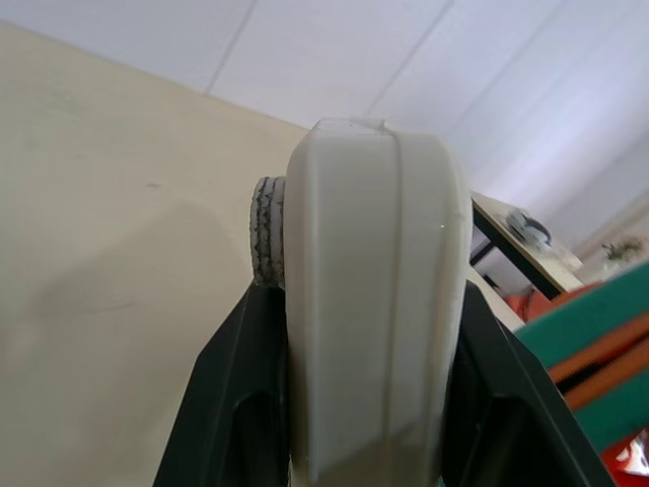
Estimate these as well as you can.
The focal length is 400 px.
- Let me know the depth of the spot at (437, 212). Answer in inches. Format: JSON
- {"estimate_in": 2.4}
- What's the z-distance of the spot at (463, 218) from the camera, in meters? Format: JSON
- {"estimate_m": 0.062}
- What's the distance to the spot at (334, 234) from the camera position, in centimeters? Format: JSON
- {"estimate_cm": 6.1}
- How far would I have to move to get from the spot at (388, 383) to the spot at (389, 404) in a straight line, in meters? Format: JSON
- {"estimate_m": 0.004}
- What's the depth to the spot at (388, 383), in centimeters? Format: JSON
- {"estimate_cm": 6.2}
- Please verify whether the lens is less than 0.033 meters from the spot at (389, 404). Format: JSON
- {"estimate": false}
